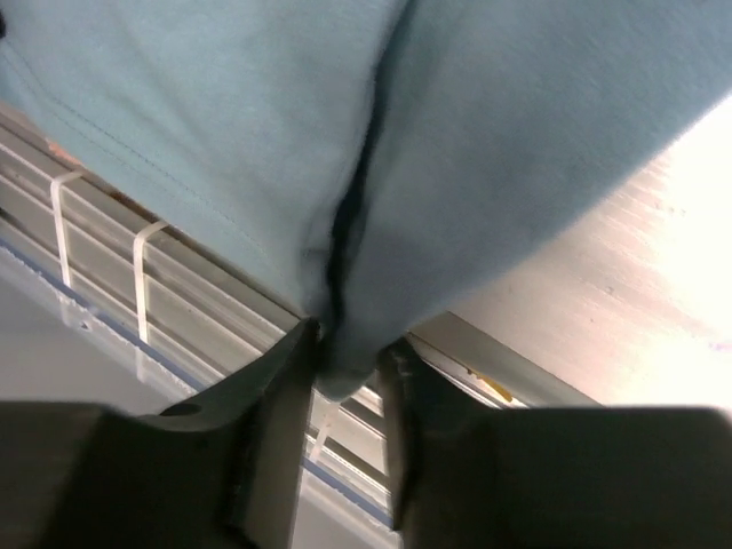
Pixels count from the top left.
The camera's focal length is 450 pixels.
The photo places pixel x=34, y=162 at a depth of 19.3 cm.
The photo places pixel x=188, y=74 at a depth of 10.9 cm.
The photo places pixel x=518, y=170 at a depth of 9.1 cm.
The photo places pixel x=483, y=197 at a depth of 9.7 cm.
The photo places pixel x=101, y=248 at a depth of 19.8 cm.
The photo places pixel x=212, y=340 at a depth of 19.2 cm.
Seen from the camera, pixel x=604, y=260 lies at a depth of 10.1 cm.
